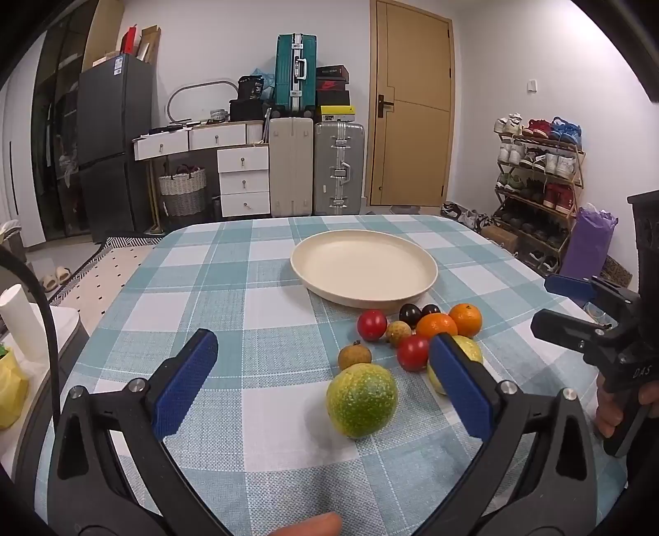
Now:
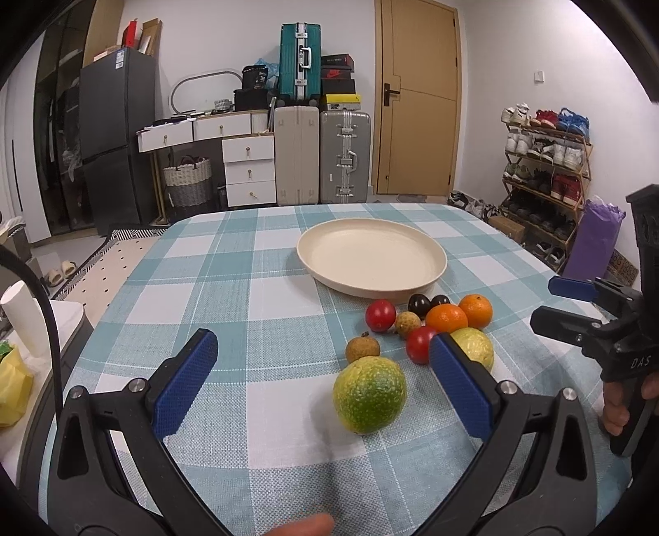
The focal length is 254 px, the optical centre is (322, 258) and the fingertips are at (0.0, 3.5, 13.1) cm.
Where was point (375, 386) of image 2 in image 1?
[367, 391]
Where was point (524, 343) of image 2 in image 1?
[516, 350]
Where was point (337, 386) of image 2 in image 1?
[330, 392]
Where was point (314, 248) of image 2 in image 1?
[308, 259]
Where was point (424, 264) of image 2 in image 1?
[415, 274]
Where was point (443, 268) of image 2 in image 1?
[434, 278]
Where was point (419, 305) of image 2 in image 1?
[410, 315]
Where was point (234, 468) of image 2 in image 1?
[230, 471]
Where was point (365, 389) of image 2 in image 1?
[357, 394]
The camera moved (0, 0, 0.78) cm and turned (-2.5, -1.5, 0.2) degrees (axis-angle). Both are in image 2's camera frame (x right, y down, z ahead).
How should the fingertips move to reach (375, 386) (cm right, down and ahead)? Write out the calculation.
Match in image 1: (367, 391)
Lens distortion: too large to triangulate
Depth ≈ 13.5 cm
Right of the camera ≈ 3.2 cm
Down from the camera ≈ 7.6 cm
From the fingertips = (right, down, depth) - fingertips = (3.2, 7.6, 13.5) - (0.0, 3.5, 13.1) = (3.2, 4.1, 0.4) cm
Is that point where the fingertips would close? no
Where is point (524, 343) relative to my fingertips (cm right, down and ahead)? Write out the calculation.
Match in image 1: (516, 350)
Lens distortion: too large to triangulate
Depth ≈ 19.0 cm
Right of the camera ≈ 21.0 cm
Down from the camera ≈ 8.8 cm
From the fingertips = (right, down, depth) - fingertips = (21.0, 8.8, 19.0) - (0.0, 3.5, 13.1) = (21.0, 5.3, 5.9) cm
Is that point where the fingertips would close? no
